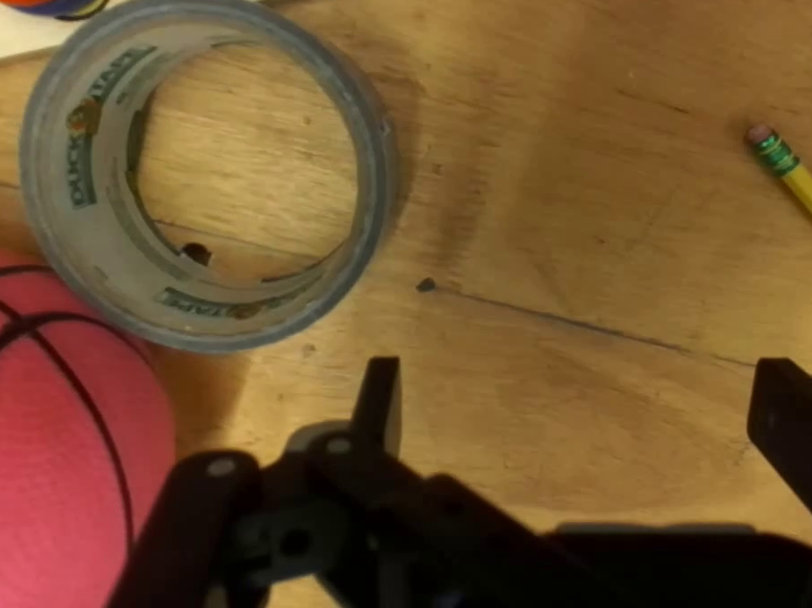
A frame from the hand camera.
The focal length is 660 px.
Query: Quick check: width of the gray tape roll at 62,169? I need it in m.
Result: 0.088 m, roughly.
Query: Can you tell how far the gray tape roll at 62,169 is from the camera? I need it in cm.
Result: I'd estimate 16.8 cm.
